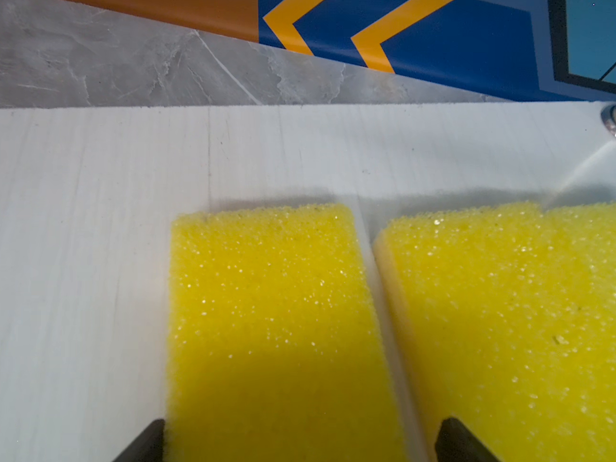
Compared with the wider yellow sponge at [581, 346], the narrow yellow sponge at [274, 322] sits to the left in the photo.
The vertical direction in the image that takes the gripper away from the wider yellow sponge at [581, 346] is down.
